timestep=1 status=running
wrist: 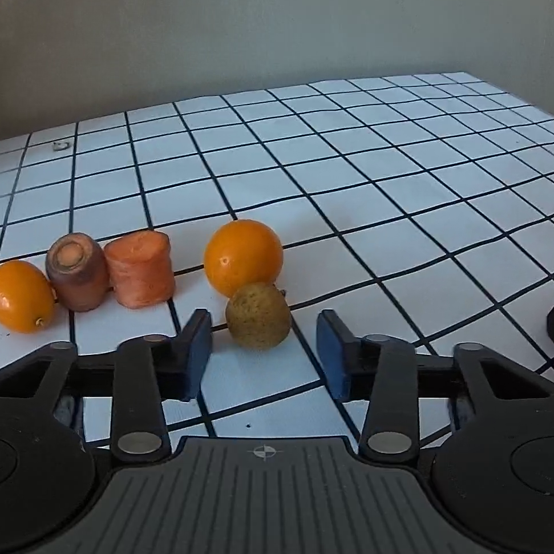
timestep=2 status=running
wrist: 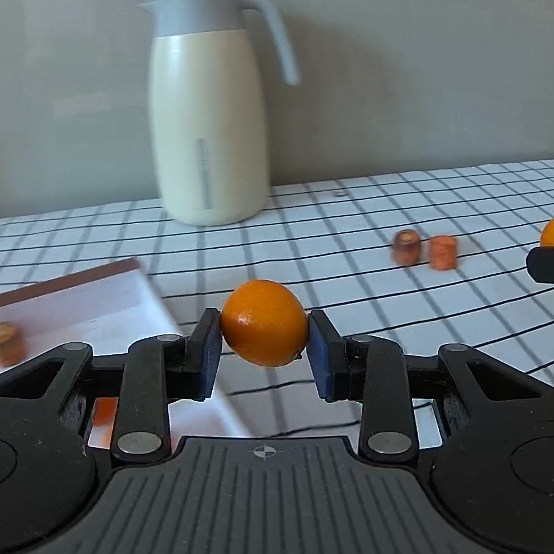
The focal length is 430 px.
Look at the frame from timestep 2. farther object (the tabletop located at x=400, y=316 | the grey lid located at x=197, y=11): the grey lid
